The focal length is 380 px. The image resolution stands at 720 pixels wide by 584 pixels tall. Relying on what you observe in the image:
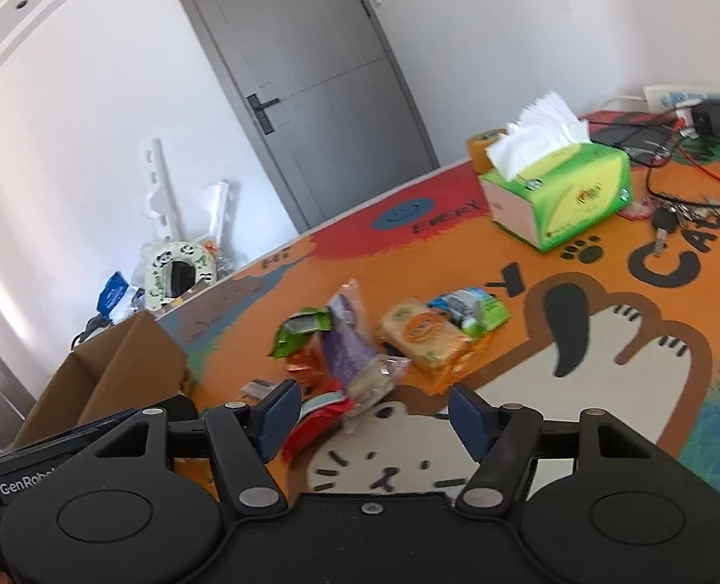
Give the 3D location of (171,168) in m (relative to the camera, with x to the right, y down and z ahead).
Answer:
(-0.995, -0.652, 1.767)

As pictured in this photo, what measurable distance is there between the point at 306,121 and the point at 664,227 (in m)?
1.852

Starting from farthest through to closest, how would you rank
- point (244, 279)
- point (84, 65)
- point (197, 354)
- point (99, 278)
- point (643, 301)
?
point (99, 278) → point (84, 65) → point (244, 279) → point (197, 354) → point (643, 301)

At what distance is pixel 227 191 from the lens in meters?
1.783

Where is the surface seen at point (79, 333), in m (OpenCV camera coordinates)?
(-1.865, 0.266, 2.028)

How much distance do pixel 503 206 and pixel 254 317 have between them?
31.9cm

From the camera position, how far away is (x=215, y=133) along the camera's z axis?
174.9 cm

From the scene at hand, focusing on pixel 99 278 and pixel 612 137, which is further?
pixel 99 278

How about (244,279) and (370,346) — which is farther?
(244,279)

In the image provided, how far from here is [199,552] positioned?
0.041m

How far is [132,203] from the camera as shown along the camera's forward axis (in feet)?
5.879

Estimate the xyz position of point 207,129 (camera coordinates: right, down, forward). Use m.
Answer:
(-0.789, -0.835, 1.730)

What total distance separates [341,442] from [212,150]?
1.903m

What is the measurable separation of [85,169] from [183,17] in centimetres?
98.1

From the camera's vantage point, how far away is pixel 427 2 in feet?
3.611

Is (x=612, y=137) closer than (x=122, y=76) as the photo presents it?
Yes

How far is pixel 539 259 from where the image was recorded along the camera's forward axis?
1.039 feet

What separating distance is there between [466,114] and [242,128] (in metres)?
1.103

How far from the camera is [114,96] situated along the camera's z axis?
152.0cm

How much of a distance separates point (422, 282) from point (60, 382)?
1.422 ft

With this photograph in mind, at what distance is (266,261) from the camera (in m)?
0.632

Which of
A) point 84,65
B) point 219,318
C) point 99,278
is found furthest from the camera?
point 99,278

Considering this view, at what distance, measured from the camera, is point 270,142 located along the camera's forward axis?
1.834 meters
